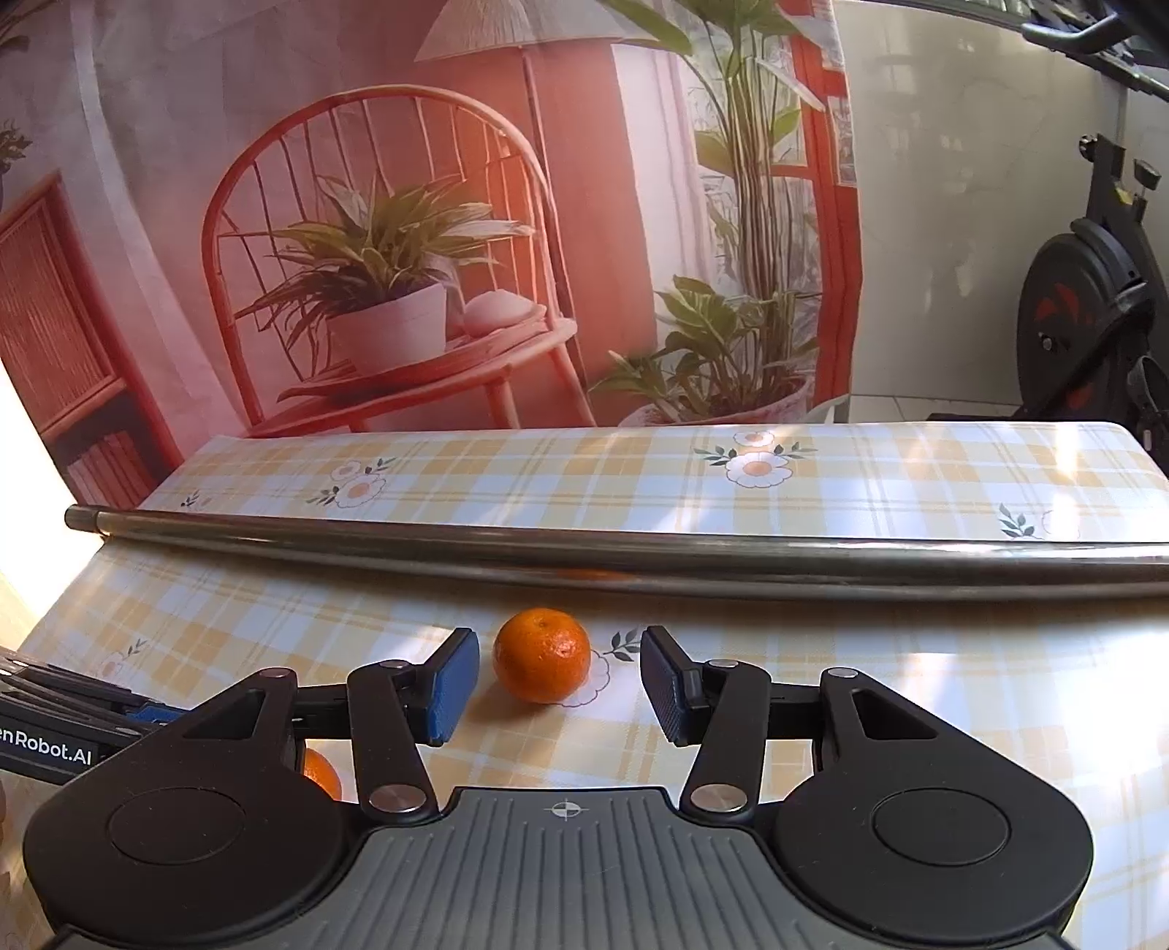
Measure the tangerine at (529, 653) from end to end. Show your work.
Physical size ≈ 3.8 cm
Endpoints: (494, 646), (590, 665)
Apparent size = √((590 - 494)² + (665 - 646)²) = 98 px
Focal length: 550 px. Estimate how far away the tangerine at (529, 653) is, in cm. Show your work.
Distance from the camera = focal length × physical size / apparent size = 550 × 3.8 / 98 = 21.3 cm
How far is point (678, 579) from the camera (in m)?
0.225
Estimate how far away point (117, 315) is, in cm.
44.4
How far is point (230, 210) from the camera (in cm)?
44.0
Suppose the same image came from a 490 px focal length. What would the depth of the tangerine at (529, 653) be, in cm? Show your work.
Distance from the camera = focal length × physical size / apparent size = 490 × 3.8 / 98 = 19.0 cm
